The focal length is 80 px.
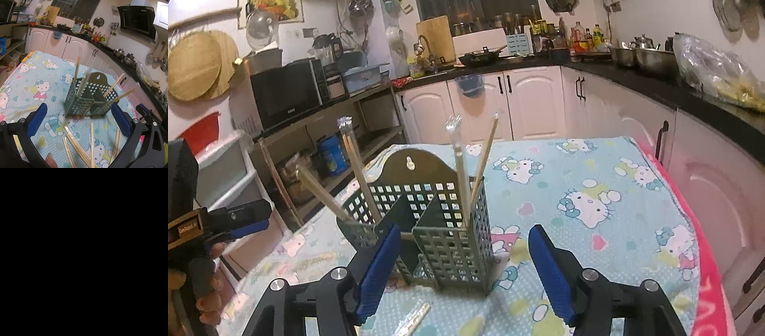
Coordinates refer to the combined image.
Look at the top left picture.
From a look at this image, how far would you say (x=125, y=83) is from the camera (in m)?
0.698

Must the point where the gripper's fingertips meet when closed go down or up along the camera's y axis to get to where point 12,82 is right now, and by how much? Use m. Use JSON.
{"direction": "up", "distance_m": 0.035}

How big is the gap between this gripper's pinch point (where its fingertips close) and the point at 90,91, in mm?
135

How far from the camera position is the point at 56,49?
1.431m

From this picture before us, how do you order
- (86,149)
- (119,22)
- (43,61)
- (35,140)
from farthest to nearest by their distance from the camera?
(119,22) > (43,61) > (86,149) > (35,140)

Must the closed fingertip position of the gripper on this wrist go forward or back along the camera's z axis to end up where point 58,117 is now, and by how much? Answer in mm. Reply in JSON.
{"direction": "forward", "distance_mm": 114}

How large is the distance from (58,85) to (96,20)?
212.5cm

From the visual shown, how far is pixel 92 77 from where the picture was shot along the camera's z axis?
0.881 ft

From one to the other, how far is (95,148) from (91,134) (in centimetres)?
5.7

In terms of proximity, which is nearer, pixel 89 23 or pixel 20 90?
pixel 20 90

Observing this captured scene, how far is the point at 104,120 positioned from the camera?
313mm

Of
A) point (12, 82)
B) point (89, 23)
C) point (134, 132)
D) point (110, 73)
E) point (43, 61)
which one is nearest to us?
point (134, 132)

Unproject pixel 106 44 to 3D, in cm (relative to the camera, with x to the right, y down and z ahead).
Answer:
(53.6, -91.0, 166.3)

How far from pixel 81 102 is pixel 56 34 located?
4.722 ft

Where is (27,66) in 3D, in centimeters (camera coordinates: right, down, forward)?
(-31.6, -10.0, 36.1)

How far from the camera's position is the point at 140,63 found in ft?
1.923

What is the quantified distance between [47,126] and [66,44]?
5.060ft

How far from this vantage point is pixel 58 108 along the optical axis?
27.6cm

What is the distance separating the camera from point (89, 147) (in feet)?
0.654

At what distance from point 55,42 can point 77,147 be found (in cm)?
159.8

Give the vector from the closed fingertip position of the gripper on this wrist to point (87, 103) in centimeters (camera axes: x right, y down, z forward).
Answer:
(1.9, 2.4, 10.2)

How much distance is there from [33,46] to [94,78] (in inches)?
61.76

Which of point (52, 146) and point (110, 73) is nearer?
point (52, 146)

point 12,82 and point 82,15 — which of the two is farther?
point 82,15

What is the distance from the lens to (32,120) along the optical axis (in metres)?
0.067

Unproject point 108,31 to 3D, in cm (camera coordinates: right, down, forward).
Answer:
(68.7, -142.2, 174.4)

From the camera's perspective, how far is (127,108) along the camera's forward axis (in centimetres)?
46.1
